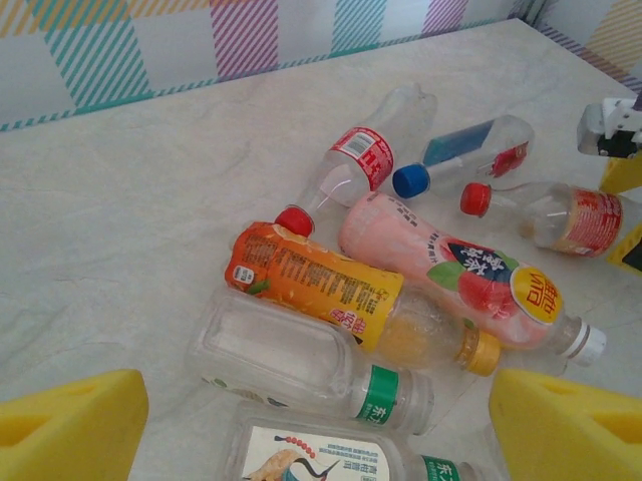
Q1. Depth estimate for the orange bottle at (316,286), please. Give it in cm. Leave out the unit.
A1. 27.5

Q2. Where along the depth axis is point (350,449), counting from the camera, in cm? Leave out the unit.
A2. 21.5

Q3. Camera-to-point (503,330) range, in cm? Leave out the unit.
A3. 27.9

